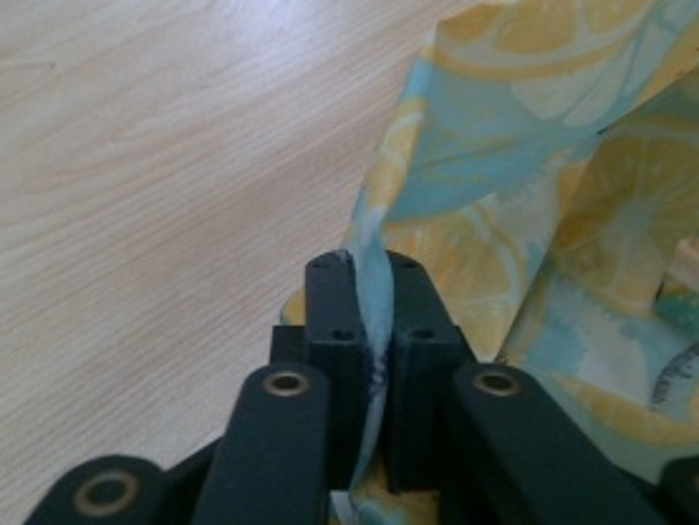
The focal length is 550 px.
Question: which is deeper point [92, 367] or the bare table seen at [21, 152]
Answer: The bare table seen at [21, 152].

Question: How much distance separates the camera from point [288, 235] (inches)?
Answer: 6.5 in.

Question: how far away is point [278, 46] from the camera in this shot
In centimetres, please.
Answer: 20.6 cm.

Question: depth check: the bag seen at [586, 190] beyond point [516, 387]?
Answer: Yes.

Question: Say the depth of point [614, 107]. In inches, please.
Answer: 5.9 in.

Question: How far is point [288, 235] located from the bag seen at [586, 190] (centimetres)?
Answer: 9.0 cm.

